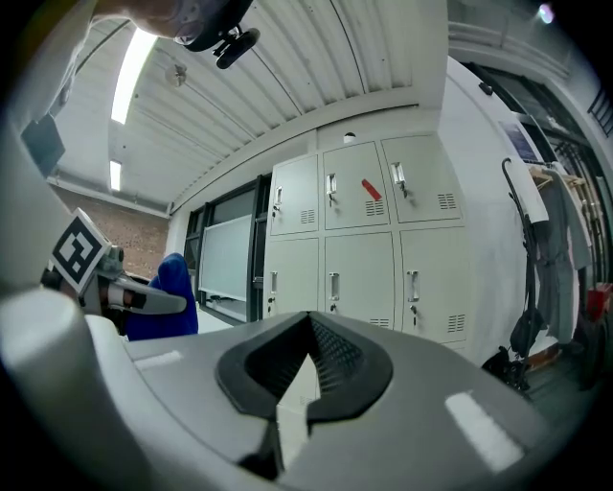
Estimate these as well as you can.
[request] Which one's further back, the spot at pixel column 207, row 321 or the spot at pixel column 308, row 124? Reply in plain English.
[reply] I'd go with the spot at pixel column 207, row 321.
[request] I need the actual distance from the spot at pixel column 204, row 285 to the spot at pixel column 207, row 321, not the on-screen one. Roughly is fine. Reply in plain English.
[reply] Best guess: 0.7 m.
[request] At what distance from the camera does the spot at pixel column 247, row 194 appear? Roughly is fine. Reply in plain English.
[reply] 2.2 m, roughly.
[request] Where along the depth axis is the spot at pixel column 198, row 256, counting from the camera? Roughly is fine. Reply in plain English.
[reply] Close to 2.5 m.
